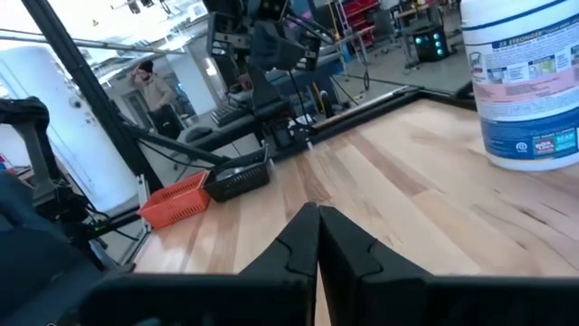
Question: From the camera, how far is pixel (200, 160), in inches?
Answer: About 29.8 inches.

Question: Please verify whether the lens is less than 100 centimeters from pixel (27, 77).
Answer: Nope.

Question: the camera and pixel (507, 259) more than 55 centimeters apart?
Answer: Nope.

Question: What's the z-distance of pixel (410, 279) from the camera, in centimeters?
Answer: About 4.1 centimeters.

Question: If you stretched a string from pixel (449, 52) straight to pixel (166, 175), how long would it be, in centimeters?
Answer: About 450.9 centimeters.

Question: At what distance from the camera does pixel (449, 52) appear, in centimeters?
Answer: About 412.5 centimeters.

